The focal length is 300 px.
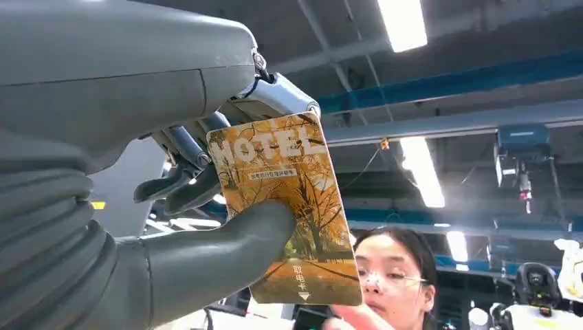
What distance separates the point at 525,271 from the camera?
1491 mm
